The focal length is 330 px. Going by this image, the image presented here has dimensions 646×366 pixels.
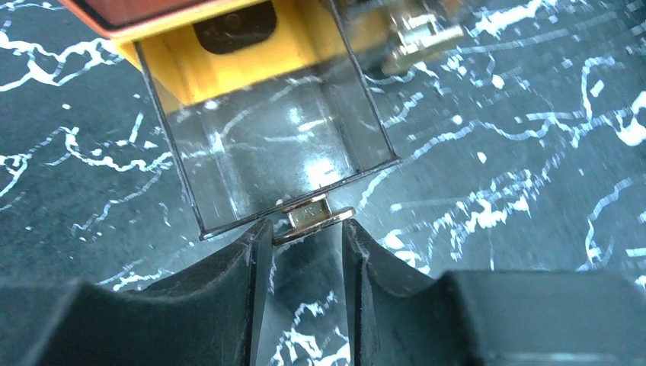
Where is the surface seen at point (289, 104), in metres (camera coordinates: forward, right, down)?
(0.193, -0.020, -0.048)

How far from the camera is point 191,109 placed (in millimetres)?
186

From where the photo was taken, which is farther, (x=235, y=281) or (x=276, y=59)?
(x=276, y=59)

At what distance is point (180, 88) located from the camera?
7.04 inches

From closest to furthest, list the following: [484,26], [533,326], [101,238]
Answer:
[533,326]
[101,238]
[484,26]

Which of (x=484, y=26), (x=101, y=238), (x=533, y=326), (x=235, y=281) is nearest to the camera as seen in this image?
(x=533, y=326)

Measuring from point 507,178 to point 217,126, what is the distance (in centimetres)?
17.5

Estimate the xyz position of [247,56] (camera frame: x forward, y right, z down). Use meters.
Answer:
(0.191, -0.044, -0.075)

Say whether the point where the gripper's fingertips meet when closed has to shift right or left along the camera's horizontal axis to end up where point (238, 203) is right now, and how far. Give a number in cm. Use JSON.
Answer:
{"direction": "left", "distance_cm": 4.1}

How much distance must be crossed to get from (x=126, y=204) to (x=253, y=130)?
82mm

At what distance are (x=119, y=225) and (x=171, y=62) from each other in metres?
0.094

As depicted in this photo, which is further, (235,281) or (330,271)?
(330,271)

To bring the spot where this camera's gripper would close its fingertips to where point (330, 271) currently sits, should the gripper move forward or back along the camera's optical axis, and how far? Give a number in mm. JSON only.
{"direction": "forward", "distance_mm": 38}

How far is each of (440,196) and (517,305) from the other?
17.0 centimetres

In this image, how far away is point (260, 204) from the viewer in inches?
7.40

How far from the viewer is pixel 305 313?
18.5 centimetres

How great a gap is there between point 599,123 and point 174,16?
0.243 meters

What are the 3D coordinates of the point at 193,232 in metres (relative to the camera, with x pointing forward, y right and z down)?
(0.184, -0.073, 0.026)

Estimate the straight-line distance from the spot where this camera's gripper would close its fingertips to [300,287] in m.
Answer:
0.054

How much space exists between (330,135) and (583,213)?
0.527 feet

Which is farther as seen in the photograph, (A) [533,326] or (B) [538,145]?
(B) [538,145]

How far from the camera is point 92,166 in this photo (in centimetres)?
18.4

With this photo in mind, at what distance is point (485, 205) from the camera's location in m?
0.195

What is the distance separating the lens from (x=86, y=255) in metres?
0.180

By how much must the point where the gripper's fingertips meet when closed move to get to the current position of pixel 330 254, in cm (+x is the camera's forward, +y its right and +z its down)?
(3.9, 1.2, 2.1)

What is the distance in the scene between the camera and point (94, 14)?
112 millimetres

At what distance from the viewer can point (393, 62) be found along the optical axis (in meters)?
0.184
